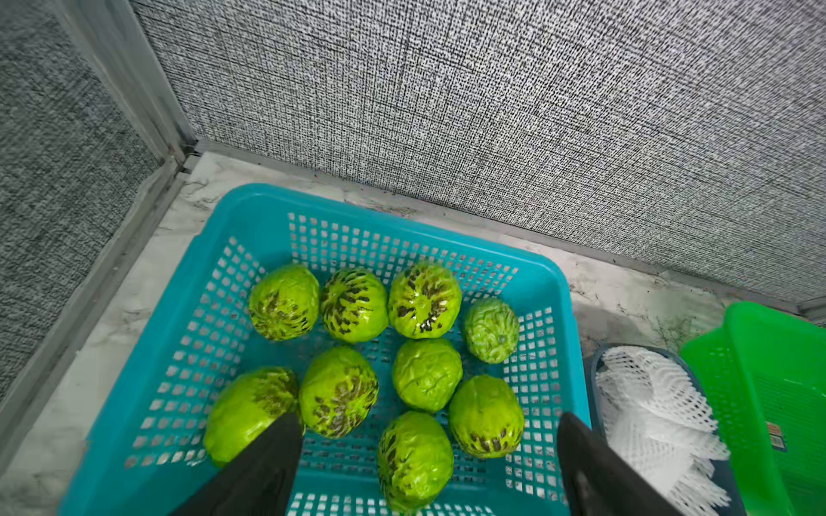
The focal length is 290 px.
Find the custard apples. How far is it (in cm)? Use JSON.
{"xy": [425, 299], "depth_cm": 27.7}
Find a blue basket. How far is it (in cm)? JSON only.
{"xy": [380, 222], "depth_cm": 28.7}
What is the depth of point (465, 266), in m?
0.33
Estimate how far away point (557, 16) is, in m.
0.26
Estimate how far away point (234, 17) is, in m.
0.28
